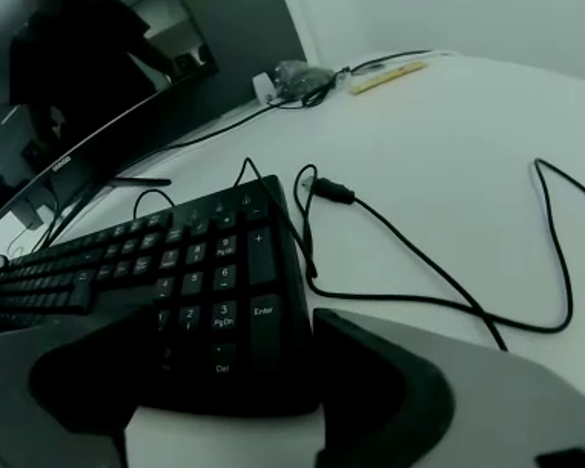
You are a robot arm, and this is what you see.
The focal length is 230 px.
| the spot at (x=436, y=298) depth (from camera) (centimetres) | 11.2 |
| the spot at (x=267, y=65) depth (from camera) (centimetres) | 39.5 |
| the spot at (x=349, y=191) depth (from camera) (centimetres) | 16.9 |
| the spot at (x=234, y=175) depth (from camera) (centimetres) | 25.4 |
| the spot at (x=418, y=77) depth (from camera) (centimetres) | 29.4 |
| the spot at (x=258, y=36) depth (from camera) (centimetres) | 35.1 |
